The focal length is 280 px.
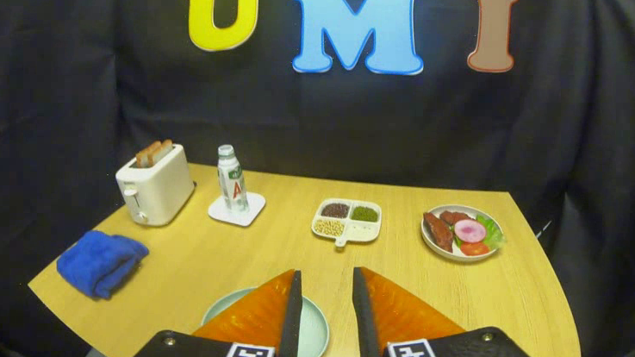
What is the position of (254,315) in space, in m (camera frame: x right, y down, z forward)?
(-0.025, 0.063, 0.099)

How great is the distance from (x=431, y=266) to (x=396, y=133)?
1.423 ft

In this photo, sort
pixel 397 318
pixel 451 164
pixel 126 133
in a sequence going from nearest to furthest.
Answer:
pixel 397 318, pixel 451 164, pixel 126 133

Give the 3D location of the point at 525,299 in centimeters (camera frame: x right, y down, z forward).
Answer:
(38.9, 27.2, 37.8)

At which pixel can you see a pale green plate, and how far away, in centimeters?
(313, 334), 37.7 centimeters

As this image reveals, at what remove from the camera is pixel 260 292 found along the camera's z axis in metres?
0.120

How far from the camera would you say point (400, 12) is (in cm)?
58.6

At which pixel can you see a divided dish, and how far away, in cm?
[347, 220], 67.8 cm

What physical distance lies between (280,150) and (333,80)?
1.011 ft

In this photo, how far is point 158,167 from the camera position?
2.072ft

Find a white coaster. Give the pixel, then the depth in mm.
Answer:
(237, 210), 708 mm

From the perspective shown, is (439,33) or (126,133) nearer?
(439,33)

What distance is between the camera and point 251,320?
0.095 metres

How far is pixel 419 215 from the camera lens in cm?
69.5

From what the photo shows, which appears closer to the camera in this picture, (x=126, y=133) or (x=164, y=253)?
(x=164, y=253)

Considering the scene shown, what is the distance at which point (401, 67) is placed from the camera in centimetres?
66.7

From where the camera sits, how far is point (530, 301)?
0.370 metres

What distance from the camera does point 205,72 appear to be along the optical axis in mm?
820

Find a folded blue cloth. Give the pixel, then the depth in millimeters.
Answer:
(101, 261), 403 millimeters

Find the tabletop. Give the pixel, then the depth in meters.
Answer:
[245,251], 0.585 meters

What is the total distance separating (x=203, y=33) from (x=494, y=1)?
2.898 feet

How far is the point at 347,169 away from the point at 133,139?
953mm

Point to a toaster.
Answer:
(156, 187)
